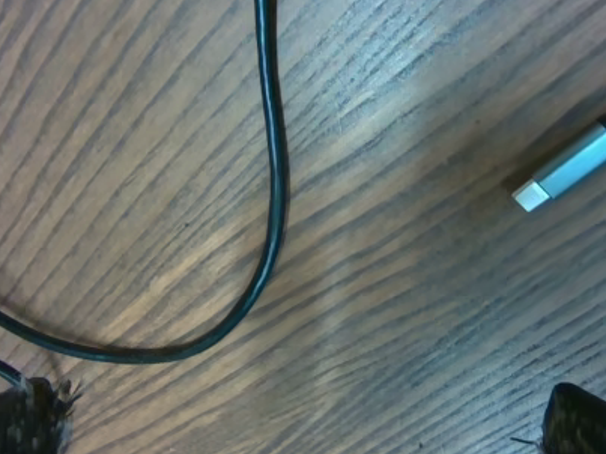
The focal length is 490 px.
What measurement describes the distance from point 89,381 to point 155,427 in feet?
0.112

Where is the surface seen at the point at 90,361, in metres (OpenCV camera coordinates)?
(-0.086, 0.055, 0.199)

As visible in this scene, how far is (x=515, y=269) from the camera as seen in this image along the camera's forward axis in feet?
0.462

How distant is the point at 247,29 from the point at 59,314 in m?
0.136

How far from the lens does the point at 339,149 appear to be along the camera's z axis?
0.148 m

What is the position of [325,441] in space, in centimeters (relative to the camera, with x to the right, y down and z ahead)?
(0.8, 7.7, 17.5)

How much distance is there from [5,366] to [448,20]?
0.223 m

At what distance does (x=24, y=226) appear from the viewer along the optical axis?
7.57 inches

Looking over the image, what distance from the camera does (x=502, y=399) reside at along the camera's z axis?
5.95 inches

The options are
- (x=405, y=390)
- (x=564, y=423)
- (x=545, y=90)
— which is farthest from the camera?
(x=405, y=390)

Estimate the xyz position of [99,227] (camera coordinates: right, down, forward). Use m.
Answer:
(-0.075, 0.000, 0.181)

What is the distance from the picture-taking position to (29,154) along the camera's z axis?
18.3cm

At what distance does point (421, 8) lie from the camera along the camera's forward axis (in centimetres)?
13.1

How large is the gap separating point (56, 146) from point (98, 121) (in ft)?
0.072

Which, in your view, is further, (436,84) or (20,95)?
(20,95)

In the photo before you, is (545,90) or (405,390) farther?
(405,390)

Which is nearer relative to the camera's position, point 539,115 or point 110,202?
point 539,115

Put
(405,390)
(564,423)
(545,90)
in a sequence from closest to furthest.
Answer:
(564,423) < (545,90) < (405,390)

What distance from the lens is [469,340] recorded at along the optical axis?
150 mm

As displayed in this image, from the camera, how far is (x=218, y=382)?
7.18 inches

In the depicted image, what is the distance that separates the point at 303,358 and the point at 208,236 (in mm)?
53

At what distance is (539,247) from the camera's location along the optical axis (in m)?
0.137

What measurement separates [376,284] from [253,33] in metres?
0.086
